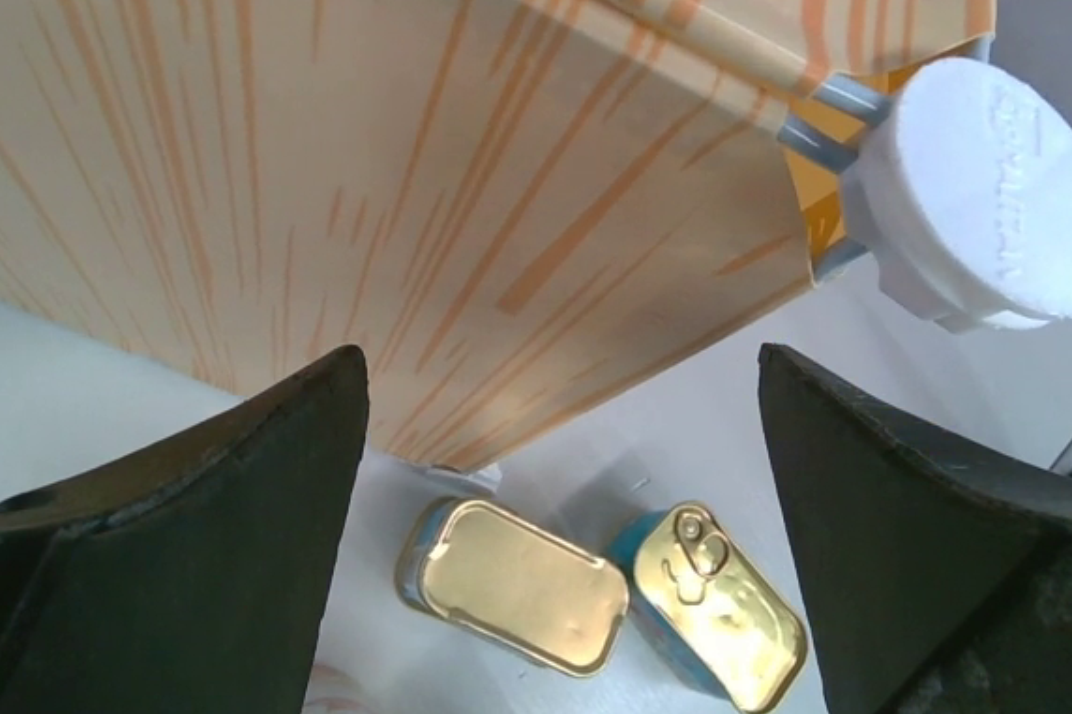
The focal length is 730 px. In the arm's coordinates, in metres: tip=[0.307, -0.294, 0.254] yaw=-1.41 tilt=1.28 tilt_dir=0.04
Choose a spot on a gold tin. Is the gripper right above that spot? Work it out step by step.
Gold tin: pixel (480, 566)
Spot straight below the gripper: (388, 488)
Error right in the picture ≈ 0.036 m
Error up in the picture ≈ -0.036 m
Picture right, in the arm's axes = (cos(yaw), sin(yaw)) = (cos(-1.41), sin(-1.41)) = (0.160, -0.987)
Picture up, in the arm's axes = (-sin(yaw), cos(yaw)) = (0.987, 0.160)
Move = error right × picture right + error up × picture up = 0.036 × (0.160, -0.987) + (-0.036) × (0.987, 0.160) = (-0.030, -0.041) m
Goal = tip + move = (0.307, -0.294) + (-0.030, -0.041) = (0.277, -0.335) m
Distance to move = √((-0.030)² + (-0.041)²) = 0.051 m
Lined up (within 0.02 m)? 0.051 ≥ 0.02, so no
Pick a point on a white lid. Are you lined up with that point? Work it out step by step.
White lid: pixel (975, 195)
Spot straight below the gripper: (388, 488)
Error right in the picture ≈ 0.026 m
Error up in the picture ≈ 0.005 m
Picture right, in the arm's axes = (cos(yaw), sin(yaw)) = (cos(-1.41), sin(-1.41)) = (0.160, -0.987)
Picture up, in the arm's axes = (-sin(yaw), cos(yaw)) = (0.987, 0.160)
Move = error right × picture right + error up × picture up = 0.026 × (0.160, -0.987) + 0.005 × (0.987, 0.160) = (0.009, -0.025) m
Goal = tip + move = (0.307, -0.294) + (0.009, -0.025) = (0.316, -0.319) m
Distance to move = √(0.009² + (-0.025)²) = 0.027 m
Lined up (within 0.02 m)? 0.027 ≥ 0.02, so no
